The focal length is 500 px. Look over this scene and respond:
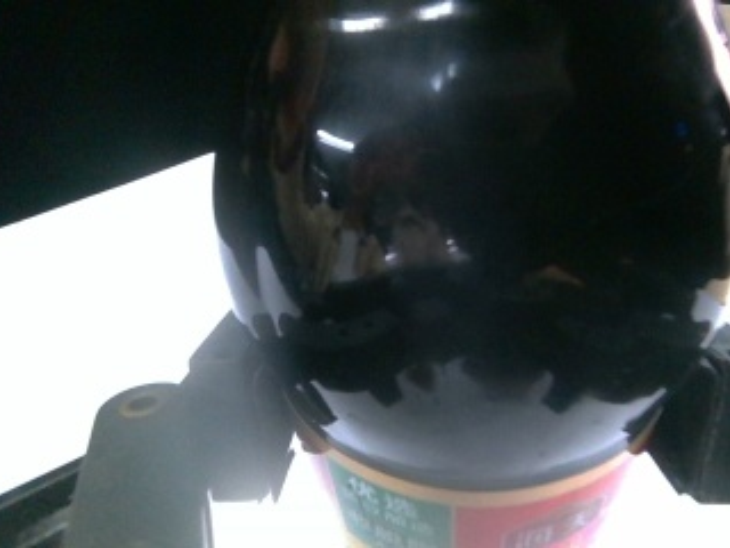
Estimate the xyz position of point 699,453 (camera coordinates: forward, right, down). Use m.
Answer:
(0.072, 0.052, 0.028)

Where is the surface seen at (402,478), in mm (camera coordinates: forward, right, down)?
(67, 5, 28)

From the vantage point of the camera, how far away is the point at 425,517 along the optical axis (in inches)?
2.78

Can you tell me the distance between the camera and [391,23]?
0.045 m

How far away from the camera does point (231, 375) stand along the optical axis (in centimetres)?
7.6

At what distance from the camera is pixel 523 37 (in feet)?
0.136

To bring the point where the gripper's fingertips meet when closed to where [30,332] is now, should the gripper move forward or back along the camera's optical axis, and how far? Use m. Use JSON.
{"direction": "forward", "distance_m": 0.177}

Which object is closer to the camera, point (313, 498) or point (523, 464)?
point (523, 464)

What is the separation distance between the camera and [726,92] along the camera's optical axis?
0.149 feet

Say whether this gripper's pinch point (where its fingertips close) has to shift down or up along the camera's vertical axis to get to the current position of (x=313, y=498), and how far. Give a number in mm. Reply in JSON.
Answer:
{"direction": "down", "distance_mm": 77}

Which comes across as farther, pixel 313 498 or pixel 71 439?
pixel 71 439

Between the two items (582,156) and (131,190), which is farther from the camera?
(131,190)

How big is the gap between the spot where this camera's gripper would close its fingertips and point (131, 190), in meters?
0.383

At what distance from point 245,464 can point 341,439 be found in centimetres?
2.0

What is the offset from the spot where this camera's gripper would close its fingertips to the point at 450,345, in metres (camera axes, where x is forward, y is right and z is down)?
(-0.060, -0.011, -0.001)

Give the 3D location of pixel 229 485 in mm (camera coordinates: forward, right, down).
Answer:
(79, -21, 33)

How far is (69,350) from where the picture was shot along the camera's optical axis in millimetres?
272

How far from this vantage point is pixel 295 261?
5.5cm

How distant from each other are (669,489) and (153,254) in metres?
0.317

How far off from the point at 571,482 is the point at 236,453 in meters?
0.049

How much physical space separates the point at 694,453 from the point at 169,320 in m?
0.263

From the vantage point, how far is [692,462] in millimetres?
74

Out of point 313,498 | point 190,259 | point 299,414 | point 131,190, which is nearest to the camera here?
point 299,414

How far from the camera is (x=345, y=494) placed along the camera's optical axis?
3.09 inches

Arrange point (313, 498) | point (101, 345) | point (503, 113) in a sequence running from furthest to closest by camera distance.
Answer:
point (101, 345)
point (313, 498)
point (503, 113)

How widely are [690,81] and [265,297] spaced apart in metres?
0.050

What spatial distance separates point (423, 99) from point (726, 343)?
64 millimetres
